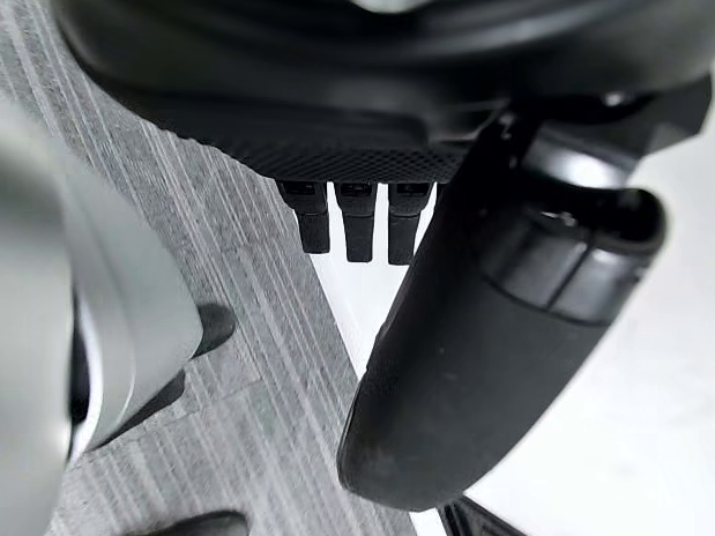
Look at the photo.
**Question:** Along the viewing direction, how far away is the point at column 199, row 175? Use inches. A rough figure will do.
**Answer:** 23 in

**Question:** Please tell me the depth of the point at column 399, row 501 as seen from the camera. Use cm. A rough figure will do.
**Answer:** 6 cm

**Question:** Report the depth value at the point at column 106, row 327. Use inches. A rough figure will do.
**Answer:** 4 in

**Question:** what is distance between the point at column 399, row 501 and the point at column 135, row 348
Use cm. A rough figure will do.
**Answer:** 11 cm

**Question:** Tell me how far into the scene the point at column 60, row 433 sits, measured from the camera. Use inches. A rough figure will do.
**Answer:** 4 in

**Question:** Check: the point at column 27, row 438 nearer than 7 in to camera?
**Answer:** Yes

